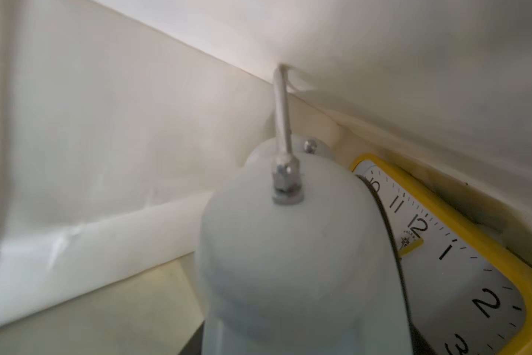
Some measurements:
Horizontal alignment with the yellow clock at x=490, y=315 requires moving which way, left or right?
Right
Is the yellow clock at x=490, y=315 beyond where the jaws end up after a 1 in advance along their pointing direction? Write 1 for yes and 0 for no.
0
